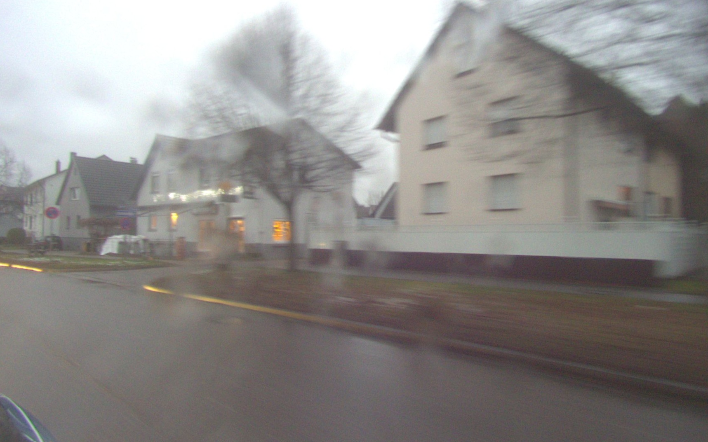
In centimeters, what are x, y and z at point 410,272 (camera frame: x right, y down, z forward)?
(160, 140, 1152)

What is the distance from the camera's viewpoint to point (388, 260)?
16330mm

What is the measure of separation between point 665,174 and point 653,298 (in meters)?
20.3

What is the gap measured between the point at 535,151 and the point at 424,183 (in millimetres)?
5105

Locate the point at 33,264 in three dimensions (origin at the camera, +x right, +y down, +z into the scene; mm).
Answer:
(-14637, 1942, 18986)

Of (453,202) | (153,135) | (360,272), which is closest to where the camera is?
(360,272)

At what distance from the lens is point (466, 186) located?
16.5 metres

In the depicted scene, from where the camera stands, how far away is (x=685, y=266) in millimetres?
12017

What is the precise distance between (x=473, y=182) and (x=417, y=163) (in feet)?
10.1

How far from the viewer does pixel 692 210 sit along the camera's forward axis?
14.2m

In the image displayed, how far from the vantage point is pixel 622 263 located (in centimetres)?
1137

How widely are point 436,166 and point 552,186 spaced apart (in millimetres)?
5064

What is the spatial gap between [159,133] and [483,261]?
2665 centimetres

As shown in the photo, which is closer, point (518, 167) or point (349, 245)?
point (518, 167)

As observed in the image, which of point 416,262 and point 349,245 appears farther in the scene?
point 349,245

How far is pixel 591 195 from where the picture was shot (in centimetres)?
1523

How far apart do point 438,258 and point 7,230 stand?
56880 mm

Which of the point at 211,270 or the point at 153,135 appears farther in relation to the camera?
the point at 153,135

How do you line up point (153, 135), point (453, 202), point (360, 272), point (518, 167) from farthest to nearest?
1. point (153, 135)
2. point (453, 202)
3. point (518, 167)
4. point (360, 272)

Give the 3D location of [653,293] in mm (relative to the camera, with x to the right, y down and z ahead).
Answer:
(5379, 1270, 7293)

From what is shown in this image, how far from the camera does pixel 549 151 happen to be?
14051 mm

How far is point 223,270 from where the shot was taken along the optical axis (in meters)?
12.1

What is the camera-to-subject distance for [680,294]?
271 inches
